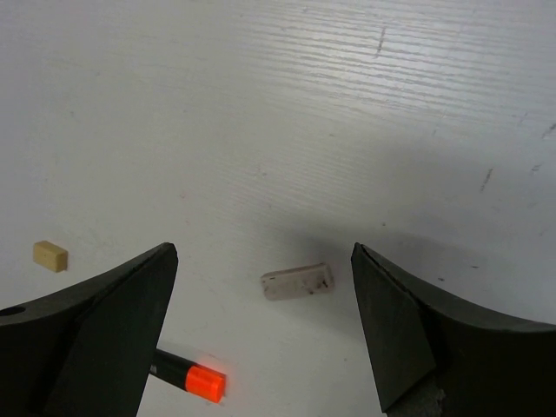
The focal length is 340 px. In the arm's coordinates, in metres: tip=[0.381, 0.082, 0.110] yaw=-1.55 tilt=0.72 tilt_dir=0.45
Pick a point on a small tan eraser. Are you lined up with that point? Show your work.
Small tan eraser: at (49, 255)
Going straight down, the gripper lands at: (318, 205)
Offset right in the image ≈ -0.273 m
Offset up in the image ≈ -0.071 m
Image right, in the arm's axes = (cos(yaw), sin(yaw)) = (cos(-1.55), sin(-1.55)) = (0.021, -1.000)
Image up, in the arm's axes = (-sin(yaw), cos(yaw)) = (1.000, 0.021)
Move = offset right * image right + offset up * image up = -0.273 * (0.021, -1.000) + (-0.071) * (1.000, 0.021) = (-0.077, 0.272) m
New position = tip + move = (0.381, 0.082) + (-0.077, 0.272) = (0.304, 0.354) m
Length of the move = sqrt((-0.077)^2 + 0.272^2) = 0.283 m
Lined up (within 0.02 m)? 0.283 >= 0.02, so no
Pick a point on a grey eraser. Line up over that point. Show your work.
Grey eraser: at (296, 282)
Going straight down, the gripper lands at: (318, 205)
Offset right in the image ≈ -0.012 m
Offset up in the image ≈ -0.056 m
Image right, in the arm's axes = (cos(yaw), sin(yaw)) = (cos(-1.55), sin(-1.55)) = (0.021, -1.000)
Image up, in the arm's axes = (-sin(yaw), cos(yaw)) = (1.000, 0.021)
Move = offset right * image right + offset up * image up = -0.012 * (0.021, -1.000) + (-0.056) * (1.000, 0.021) = (-0.056, 0.011) m
New position = tip + move = (0.381, 0.082) + (-0.056, 0.011) = (0.325, 0.093) m
Length of the move = sqrt((-0.056)^2 + 0.011^2) = 0.057 m
Lined up already (within 0.02 m)? 0.057 >= 0.02, so no
